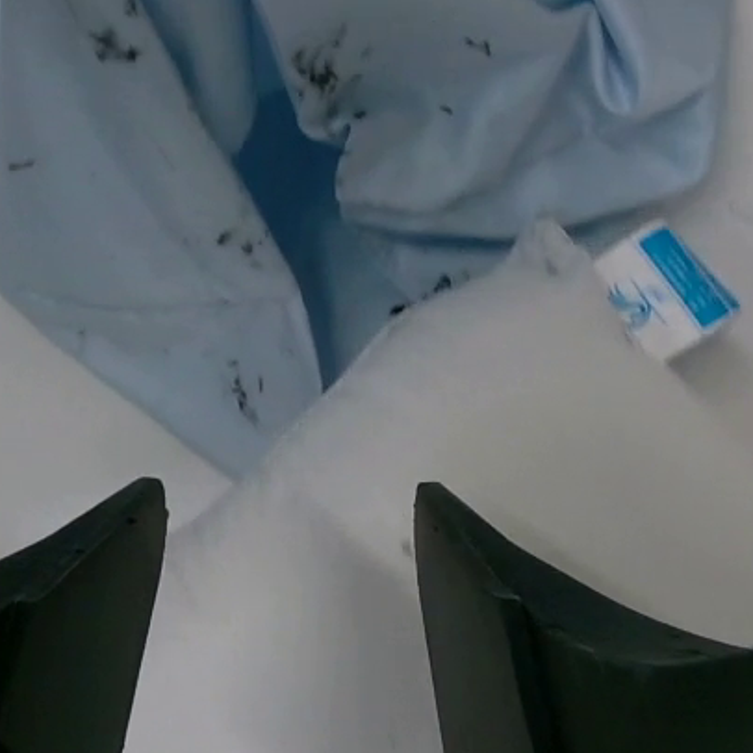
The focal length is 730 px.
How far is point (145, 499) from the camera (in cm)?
13.3
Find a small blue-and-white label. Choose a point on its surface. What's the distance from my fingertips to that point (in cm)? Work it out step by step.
Where the fingertips would meet: pixel (286, 496), depth ≈ 14.9 cm
Small blue-and-white label: pixel (668, 292), depth ≈ 28.3 cm
Ahead = object depth − fingertip depth = 28.3 − 14.9 = 13.4 cm
Right of the fingertips ≈ 14.4 cm
Down from the fingertips ≈ -6.2 cm
Straight-line distance = √(ahead² + right² + down²) = √(13.4² + 14.4² + (-6.2)²) = 20.6 cm
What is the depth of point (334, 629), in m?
0.22
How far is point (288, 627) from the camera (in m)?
0.23
